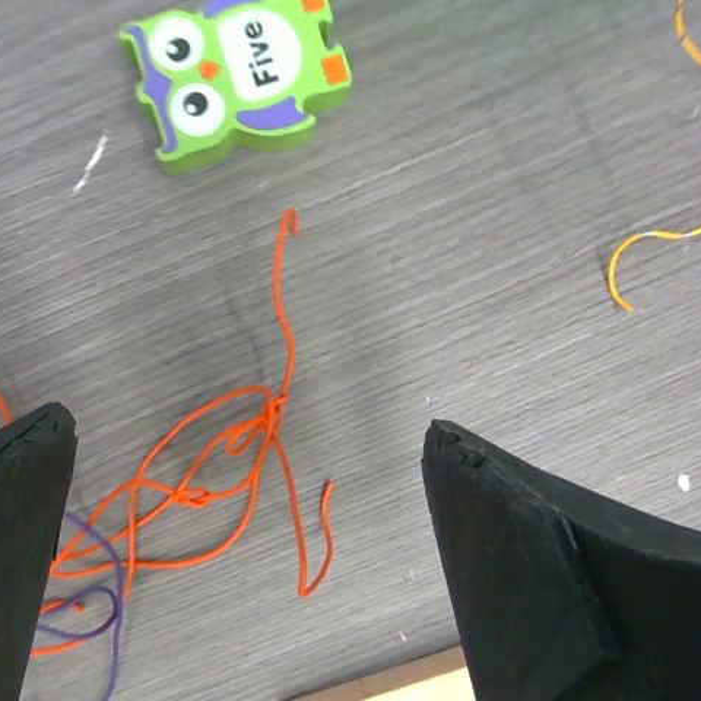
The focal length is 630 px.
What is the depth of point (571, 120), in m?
0.223
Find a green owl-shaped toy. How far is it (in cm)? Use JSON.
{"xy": [244, 72], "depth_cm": 20.6}
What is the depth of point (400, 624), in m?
0.226
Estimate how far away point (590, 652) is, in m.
0.075
